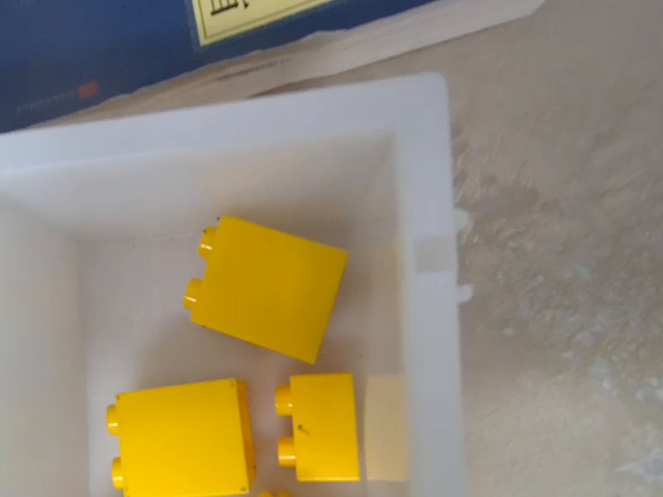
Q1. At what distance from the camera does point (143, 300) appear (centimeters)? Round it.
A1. I'd estimate 19 centimeters.

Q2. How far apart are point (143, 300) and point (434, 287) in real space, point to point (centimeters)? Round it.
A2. I get 11 centimeters.

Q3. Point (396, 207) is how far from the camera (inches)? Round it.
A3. The depth is 5 inches.

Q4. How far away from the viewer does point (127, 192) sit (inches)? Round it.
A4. About 6 inches.

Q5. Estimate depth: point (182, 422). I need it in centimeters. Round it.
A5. About 16 centimeters.

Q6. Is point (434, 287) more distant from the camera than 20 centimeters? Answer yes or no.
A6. no

